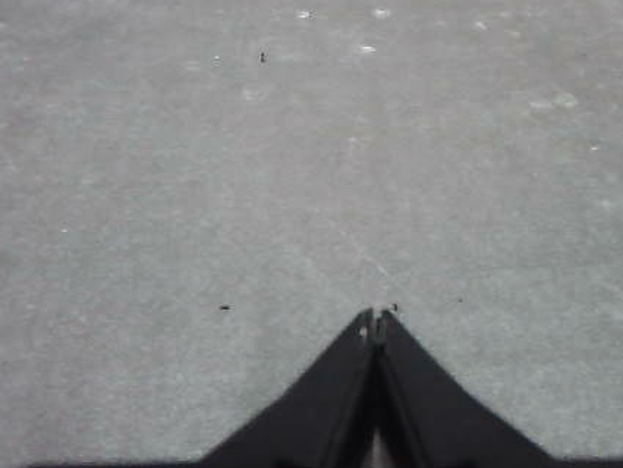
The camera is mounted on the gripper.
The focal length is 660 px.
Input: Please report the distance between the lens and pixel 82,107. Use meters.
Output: 0.424 m
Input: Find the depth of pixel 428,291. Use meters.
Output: 0.291 m
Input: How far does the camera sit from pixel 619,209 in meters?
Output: 0.329 m
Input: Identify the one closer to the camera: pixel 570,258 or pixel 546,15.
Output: Pixel 570,258
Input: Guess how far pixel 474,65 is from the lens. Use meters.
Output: 0.461 m
